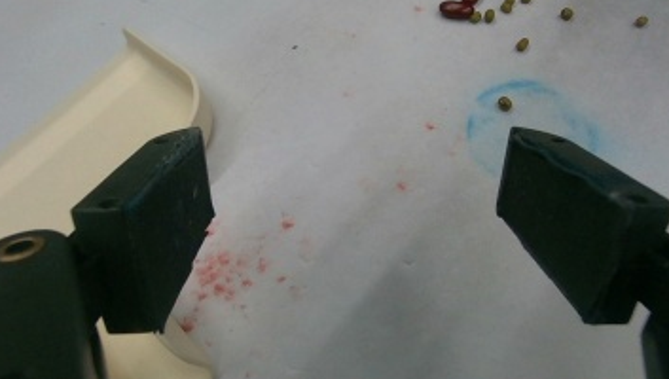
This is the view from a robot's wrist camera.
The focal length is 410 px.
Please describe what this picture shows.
A robot gripper is positioned above a white surface with red and blue marks, with a cream plastic item resembling a dustpan on the left and a few small green and dark red beans scattered near the top right.

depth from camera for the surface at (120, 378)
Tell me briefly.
Approximately 141 millimetres.

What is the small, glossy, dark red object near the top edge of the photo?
A red bean

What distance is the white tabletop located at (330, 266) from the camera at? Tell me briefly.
Depth: 146 millimetres.

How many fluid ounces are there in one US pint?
16 fluid ounces

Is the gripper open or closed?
The gripper is open.

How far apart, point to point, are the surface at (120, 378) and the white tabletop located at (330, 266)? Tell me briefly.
Best guess: 81 millimetres.

